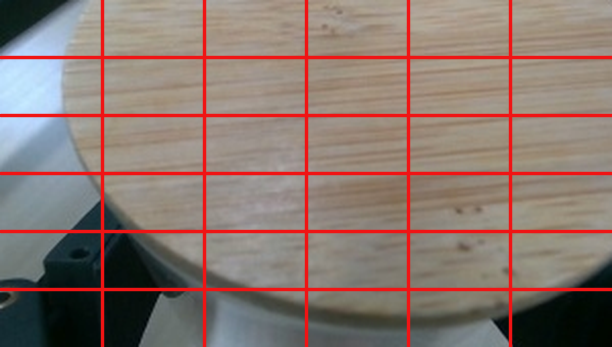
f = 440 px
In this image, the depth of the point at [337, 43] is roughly 6 cm.
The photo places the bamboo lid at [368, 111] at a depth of 6 cm.
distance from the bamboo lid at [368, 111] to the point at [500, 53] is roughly 2 cm
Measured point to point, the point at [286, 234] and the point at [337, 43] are 3 cm apart.
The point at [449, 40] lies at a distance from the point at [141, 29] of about 4 cm.
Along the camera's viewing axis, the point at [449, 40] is 6 cm out.
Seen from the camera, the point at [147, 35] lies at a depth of 6 cm.
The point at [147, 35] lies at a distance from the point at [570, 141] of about 6 cm.
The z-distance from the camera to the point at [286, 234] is 5 cm.
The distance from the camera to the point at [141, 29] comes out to 6 cm.
